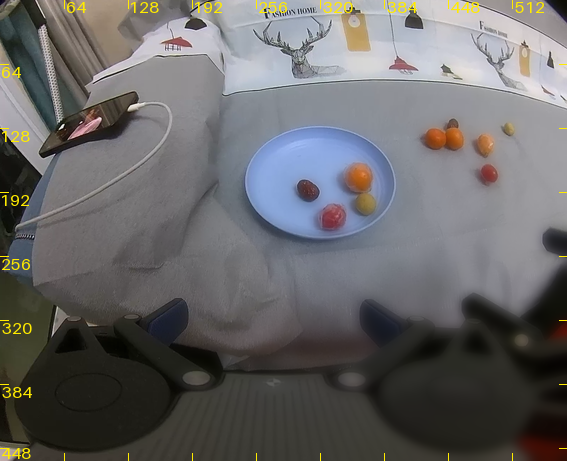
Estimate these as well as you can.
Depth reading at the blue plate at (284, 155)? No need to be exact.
Approximately 377 mm.
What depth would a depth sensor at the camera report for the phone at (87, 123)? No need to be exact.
Estimated at 238 mm.
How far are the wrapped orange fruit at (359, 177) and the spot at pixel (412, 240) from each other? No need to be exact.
approx 102 mm
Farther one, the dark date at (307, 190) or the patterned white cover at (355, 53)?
The patterned white cover sits farther back.
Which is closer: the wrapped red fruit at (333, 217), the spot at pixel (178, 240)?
The spot at pixel (178, 240) is nearer the lens.
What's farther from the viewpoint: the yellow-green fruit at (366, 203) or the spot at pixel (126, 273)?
The yellow-green fruit at (366, 203) lies farther out.
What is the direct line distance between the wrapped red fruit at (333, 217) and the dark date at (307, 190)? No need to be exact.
Looks like 55 mm.
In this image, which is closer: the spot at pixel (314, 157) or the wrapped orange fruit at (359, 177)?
The wrapped orange fruit at (359, 177) is the nearer one.
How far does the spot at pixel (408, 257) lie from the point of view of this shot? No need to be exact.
It's about 283 mm away.
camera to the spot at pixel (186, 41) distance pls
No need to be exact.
Estimated at 407 mm.
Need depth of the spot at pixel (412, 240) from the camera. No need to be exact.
About 293 mm from the camera.
